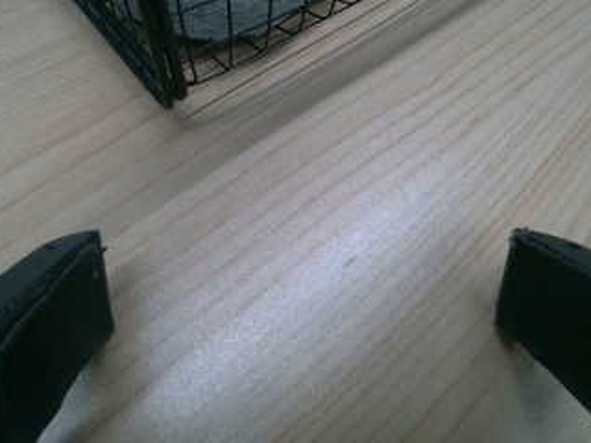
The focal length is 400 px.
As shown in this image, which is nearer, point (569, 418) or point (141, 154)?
point (569, 418)

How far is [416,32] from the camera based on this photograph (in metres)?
0.146

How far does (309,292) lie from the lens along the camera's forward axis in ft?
0.329

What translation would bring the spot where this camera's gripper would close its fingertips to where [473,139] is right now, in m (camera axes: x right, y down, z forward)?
(0.054, -0.032, 0.012)

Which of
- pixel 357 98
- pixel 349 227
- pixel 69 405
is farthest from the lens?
pixel 357 98

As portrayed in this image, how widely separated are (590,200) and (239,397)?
4.27 inches

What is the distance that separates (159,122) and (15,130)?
4.4 cm

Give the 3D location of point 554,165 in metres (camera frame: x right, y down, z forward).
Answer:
(0.075, -0.016, 0.123)

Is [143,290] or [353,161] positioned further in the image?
[353,161]

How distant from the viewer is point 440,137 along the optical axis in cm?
12.5

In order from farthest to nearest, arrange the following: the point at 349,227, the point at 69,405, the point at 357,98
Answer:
the point at 357,98 → the point at 349,227 → the point at 69,405

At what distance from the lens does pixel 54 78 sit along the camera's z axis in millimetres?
126

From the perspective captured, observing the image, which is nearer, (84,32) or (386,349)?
(386,349)

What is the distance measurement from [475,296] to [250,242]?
0.058 m

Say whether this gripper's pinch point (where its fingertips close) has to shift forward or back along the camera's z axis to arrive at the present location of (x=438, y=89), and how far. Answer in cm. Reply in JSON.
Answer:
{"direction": "forward", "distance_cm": 2.0}

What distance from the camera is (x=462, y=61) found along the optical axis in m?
0.140

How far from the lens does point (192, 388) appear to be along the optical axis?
8.8 cm

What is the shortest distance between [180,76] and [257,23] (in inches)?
1.79

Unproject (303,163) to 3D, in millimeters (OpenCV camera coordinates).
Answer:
(2, -17, 118)

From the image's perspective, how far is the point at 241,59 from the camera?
13.5cm

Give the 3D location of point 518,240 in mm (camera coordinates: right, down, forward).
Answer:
(44, 4, 83)

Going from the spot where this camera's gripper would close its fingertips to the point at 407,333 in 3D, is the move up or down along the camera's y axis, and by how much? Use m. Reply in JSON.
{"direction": "down", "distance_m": 0.019}

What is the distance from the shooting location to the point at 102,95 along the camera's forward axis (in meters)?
0.124

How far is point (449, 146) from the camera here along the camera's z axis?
124 mm

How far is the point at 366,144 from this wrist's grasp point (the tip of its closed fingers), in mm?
38

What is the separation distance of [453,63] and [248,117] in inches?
2.85
